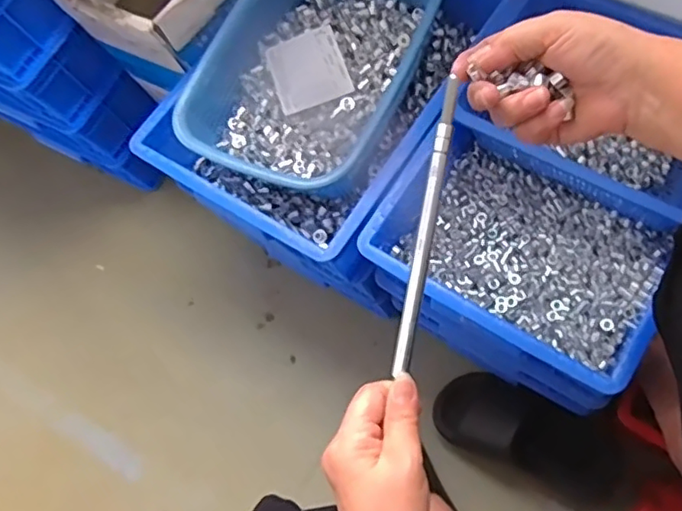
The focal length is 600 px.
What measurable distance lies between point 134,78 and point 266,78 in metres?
0.254

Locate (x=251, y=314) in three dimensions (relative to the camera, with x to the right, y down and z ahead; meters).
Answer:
(-0.135, 0.094, 0.997)

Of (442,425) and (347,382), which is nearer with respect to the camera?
(442,425)

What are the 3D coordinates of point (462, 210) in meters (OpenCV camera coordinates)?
(0.152, -0.055, 0.725)

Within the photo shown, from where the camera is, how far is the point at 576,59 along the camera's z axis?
13.74 inches

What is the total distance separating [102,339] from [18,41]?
46.0 centimetres

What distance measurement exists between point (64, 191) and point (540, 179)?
0.873 metres

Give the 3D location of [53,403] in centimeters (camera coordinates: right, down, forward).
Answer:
(-43.0, 22.6, 100.6)

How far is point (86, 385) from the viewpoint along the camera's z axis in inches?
39.76

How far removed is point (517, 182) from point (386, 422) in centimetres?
40.8

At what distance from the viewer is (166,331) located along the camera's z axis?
1.019 meters

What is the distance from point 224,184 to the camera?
805 mm

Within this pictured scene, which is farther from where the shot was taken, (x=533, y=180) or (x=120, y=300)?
(x=120, y=300)

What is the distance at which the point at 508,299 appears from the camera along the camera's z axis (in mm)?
669

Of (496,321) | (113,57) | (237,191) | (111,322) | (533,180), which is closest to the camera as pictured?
(496,321)

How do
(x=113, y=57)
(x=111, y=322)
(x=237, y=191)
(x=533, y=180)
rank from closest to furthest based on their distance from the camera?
(x=533, y=180), (x=237, y=191), (x=113, y=57), (x=111, y=322)

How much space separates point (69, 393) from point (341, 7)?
714 mm

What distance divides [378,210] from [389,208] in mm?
13

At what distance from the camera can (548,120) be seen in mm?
377

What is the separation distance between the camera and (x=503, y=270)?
684mm

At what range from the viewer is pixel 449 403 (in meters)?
0.826

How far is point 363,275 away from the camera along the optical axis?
733mm

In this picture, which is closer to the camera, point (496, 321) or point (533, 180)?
point (496, 321)
